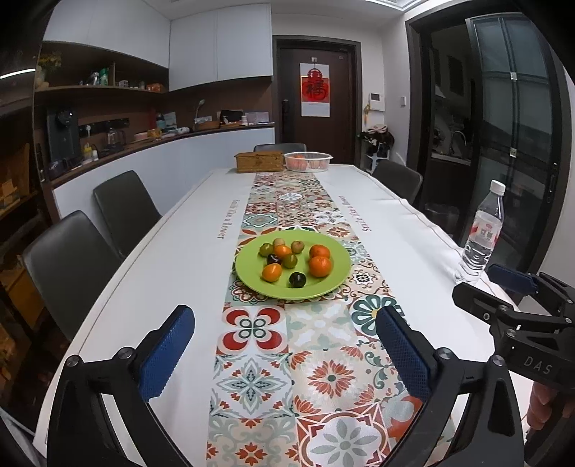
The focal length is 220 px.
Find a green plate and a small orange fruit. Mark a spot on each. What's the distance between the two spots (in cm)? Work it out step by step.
Green plate: at (250, 265), depth ≈ 41.5 cm
Small orange fruit: at (320, 265), depth ≈ 37.5 cm
Gap across the image ≈ 12.6 cm
Depth gap = 41.5 - 37.5 = 4.0 cm
Total distance = √(gap across the image² + depth gap²) = √(12.6² + 4.0²) = 13.2 cm
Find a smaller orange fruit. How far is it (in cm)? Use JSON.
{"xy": [272, 271], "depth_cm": 37.2}
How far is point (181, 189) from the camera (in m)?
1.786
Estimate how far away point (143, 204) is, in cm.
103.0
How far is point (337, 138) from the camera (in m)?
2.320
